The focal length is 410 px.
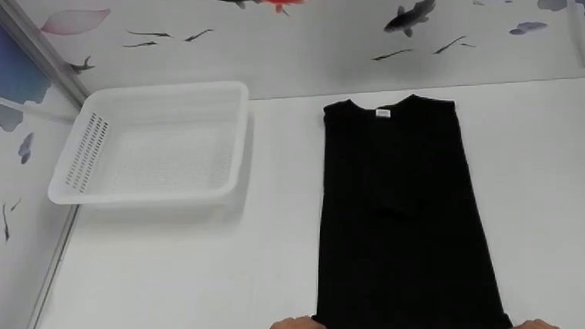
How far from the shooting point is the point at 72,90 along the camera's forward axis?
2.925 ft

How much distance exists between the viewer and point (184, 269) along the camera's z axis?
750 millimetres

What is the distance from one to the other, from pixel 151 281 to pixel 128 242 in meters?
0.10

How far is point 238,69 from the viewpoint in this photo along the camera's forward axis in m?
0.86

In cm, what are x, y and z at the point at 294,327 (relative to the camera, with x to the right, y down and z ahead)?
(0.3, 21.6, 55.2)

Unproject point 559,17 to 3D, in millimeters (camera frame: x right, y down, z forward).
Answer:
(496, -272, 732)

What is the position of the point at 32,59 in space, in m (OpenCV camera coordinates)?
(-0.499, -0.203, 0.814)

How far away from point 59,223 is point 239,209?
0.40m

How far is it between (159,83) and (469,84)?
0.66 meters

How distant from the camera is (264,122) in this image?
2.964 feet

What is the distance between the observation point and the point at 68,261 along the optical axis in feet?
2.62

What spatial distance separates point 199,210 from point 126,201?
165 mm

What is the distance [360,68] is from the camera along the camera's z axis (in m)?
0.85

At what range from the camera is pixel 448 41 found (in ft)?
2.61

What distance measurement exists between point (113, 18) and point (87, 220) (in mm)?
401

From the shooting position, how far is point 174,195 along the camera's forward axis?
849 mm

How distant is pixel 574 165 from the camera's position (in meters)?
0.73
